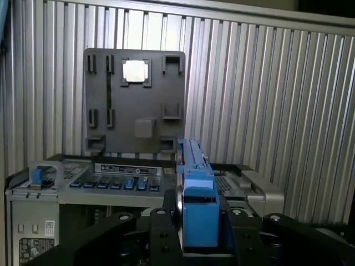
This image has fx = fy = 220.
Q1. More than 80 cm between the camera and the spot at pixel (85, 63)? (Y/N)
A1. N

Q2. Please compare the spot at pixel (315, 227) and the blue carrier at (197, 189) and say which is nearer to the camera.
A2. blue carrier at (197, 189)

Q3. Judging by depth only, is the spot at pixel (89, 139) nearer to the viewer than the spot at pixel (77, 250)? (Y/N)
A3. N

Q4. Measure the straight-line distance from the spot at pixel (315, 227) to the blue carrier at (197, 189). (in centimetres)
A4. 57.8

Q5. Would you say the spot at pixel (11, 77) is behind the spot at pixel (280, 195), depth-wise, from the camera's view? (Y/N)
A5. Y

